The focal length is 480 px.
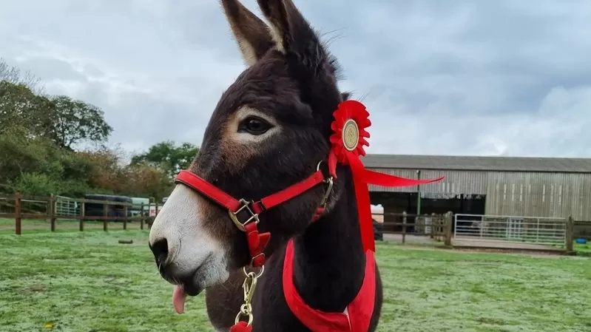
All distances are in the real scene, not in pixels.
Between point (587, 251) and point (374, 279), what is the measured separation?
1927 centimetres

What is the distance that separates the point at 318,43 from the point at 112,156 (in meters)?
49.0

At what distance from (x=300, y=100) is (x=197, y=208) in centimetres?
66

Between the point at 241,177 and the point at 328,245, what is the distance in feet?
2.10

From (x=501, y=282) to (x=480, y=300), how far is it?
2.37 metres

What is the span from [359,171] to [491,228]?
76.7 ft

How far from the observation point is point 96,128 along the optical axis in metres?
55.5

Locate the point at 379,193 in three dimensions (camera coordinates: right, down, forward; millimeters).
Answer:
(6686, 2189, 38188)

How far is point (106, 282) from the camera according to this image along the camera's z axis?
26.5ft

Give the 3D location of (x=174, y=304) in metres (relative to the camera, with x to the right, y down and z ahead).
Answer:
(-0.50, 0.57, 1.98)

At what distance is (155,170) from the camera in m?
50.4

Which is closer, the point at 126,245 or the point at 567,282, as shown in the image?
the point at 567,282

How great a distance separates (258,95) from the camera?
1.99 m

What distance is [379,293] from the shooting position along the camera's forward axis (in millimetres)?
3053

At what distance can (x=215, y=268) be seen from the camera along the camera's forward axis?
5.98ft

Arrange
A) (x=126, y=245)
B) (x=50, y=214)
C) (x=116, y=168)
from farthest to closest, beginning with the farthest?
1. (x=116, y=168)
2. (x=50, y=214)
3. (x=126, y=245)

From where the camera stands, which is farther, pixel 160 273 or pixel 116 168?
pixel 116 168

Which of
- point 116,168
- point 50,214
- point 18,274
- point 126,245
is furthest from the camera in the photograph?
point 116,168

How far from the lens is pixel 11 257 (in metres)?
10.2

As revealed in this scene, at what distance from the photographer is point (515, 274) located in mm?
10891

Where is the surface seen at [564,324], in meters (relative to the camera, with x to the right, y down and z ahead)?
(3.48, 2.05, 6.19)

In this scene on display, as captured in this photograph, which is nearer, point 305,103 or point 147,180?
point 305,103

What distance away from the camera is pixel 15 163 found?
3117cm
